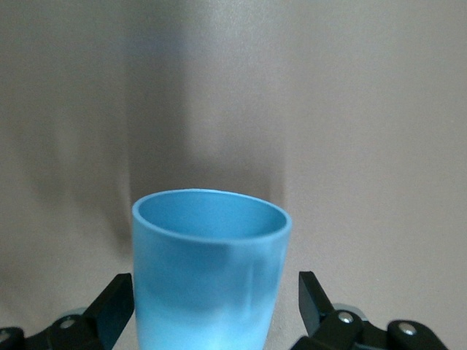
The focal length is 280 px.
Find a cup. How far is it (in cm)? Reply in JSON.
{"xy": [209, 247], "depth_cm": 10.7}
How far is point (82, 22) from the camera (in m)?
0.16
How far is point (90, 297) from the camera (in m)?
0.17
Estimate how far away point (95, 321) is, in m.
0.11
